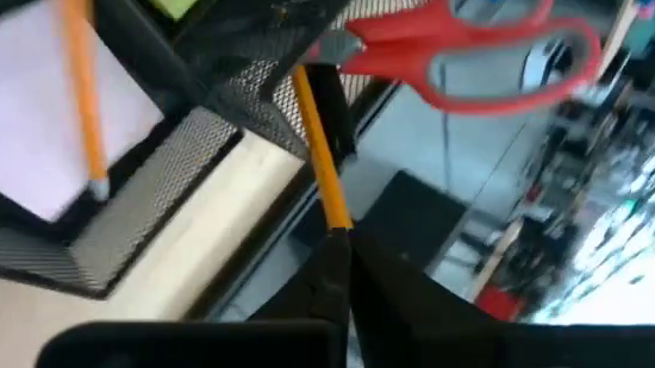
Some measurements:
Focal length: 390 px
- I want to know how far the surface at (234, 206) is from the camera. (Unit: cm)
- 29.0 centimetres
- Which is nearer to us in this shot, the surface at (143, 144) or the orange pencil at (75, 68)?
- The orange pencil at (75, 68)
- In this picture, how far from the camera is the shaft at (335, 223) in cm?
- 10.5 centimetres
- Need to know if the surface at (392, 289) is further from the camera than the surface at (145, 35). True or false?
- False
- Would the surface at (384, 92) be farther from the viewpoint than the surface at (72, 163)? True or false?
- True
- How far away from the viewer does the surface at (25, 149) sit in cm?
- 15.7 centimetres
- distance from the surface at (72, 163) to the orange pencil at (75, 68) in cm?
- 4.6 centimetres
